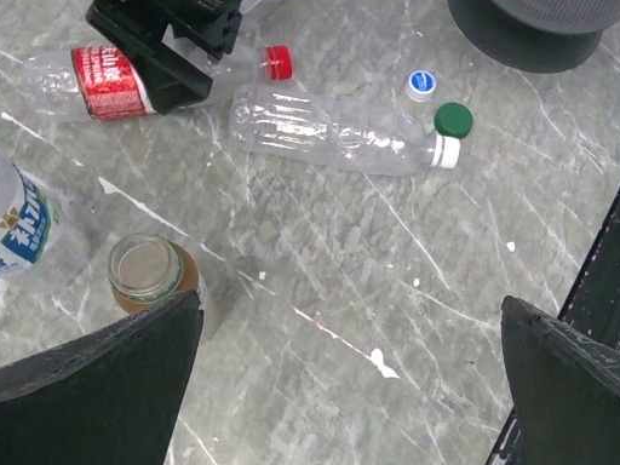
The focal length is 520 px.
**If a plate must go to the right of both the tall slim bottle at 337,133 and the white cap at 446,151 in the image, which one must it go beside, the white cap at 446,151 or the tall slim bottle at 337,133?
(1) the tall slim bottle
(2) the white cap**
2

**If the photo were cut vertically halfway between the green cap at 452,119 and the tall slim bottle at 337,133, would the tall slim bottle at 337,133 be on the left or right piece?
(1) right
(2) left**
2

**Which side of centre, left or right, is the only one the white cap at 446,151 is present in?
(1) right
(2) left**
1

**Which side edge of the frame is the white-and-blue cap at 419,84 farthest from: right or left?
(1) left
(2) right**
1

